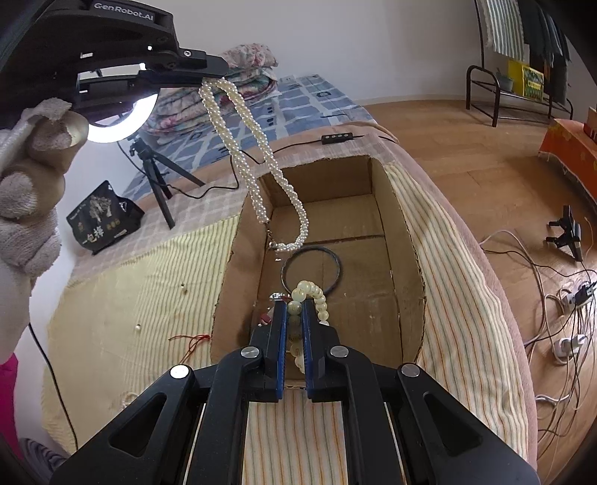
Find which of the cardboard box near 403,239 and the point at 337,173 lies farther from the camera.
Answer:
From the camera's viewpoint, the farther of the cardboard box near 403,239 and the point at 337,173 is the point at 337,173.
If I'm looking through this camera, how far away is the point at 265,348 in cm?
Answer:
From where the picture was taken, the point at 265,348 is about 8.1 cm away.
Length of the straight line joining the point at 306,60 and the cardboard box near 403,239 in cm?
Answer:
The estimated distance from the cardboard box near 403,239 to the point at 306,60 is 151.9 cm.
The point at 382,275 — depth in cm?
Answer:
From the lens, the point at 382,275 is about 23.2 cm away.
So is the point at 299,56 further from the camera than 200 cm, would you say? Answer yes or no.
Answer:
no
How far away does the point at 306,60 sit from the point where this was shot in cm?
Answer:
The point at 306,60 is at a depth of 112.1 cm.
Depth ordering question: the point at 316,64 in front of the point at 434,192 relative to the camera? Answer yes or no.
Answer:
no
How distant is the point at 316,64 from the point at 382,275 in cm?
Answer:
Straight-line distance, the point at 382,275 to the point at 316,64: 153.4 cm.
